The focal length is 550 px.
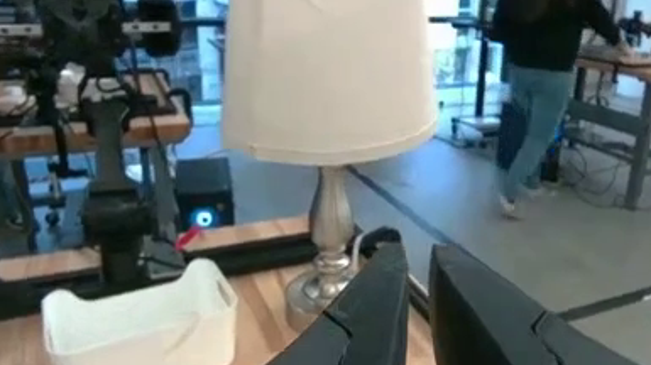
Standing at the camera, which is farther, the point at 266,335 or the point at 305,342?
the point at 266,335

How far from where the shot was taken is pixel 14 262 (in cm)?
89.4

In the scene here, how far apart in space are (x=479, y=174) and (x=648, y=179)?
45.34 inches

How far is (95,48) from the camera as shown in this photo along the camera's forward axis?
556mm

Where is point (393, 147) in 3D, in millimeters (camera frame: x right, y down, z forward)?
(69, -35, 554)

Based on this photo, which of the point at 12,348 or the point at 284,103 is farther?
the point at 12,348

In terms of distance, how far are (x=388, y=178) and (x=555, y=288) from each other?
1549 mm

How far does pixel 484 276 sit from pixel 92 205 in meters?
0.739

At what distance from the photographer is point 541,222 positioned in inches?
117.45

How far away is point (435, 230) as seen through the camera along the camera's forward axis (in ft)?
9.450

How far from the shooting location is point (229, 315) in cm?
62.2

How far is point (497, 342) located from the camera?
0.067 meters

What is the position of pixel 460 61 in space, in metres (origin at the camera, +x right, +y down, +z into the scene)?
(1.173, -1.046, 4.675)

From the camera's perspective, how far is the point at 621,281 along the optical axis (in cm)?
235.4

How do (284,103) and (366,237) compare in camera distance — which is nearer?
(284,103)

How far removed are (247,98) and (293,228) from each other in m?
0.447

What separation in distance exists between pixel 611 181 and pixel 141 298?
11.727 feet

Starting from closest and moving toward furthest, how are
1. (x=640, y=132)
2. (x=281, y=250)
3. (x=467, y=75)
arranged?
(x=281, y=250), (x=640, y=132), (x=467, y=75)

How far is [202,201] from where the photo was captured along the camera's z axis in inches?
87.45

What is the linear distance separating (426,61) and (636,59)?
9.509ft

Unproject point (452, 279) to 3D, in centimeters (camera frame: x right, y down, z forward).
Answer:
(2.0, 1.6, 8.7)

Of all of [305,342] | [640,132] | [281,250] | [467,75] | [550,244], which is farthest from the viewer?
[467,75]

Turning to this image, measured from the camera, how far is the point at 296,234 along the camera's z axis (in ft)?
3.117
